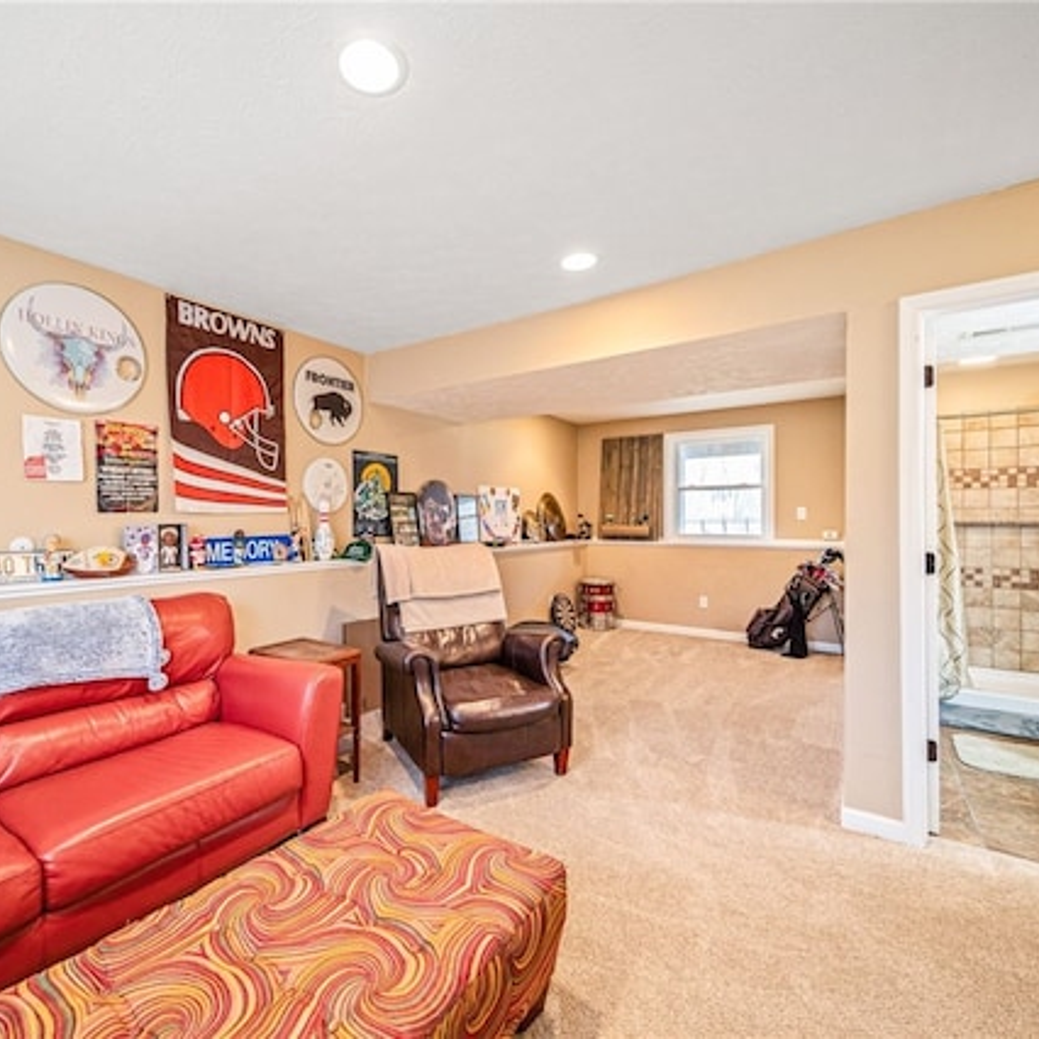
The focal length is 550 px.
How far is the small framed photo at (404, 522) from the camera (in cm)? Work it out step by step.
Edges: (402, 492), (407, 546)
Physical size ≈ 38.8 cm
Apparent size = √((407 - 402)² + (546 - 492)²) = 54 px
Distance = focal length · physical size / apparent size = 550 · 38.8 / 54 = 395.2 cm
